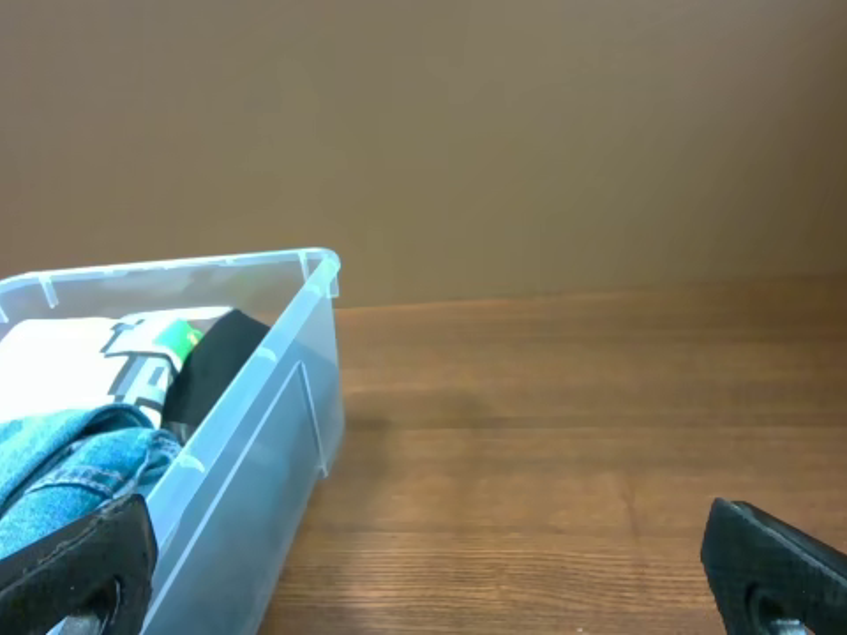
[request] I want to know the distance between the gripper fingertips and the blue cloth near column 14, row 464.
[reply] 22.1 cm
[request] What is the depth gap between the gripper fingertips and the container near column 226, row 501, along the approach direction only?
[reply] 10.9 cm
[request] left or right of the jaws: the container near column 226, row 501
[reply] left
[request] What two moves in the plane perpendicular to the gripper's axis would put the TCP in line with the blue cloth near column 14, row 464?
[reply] left: 17.4 cm, down: 7.9 cm
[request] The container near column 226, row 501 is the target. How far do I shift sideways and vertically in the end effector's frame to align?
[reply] left: 9.0 cm, down: 9.6 cm
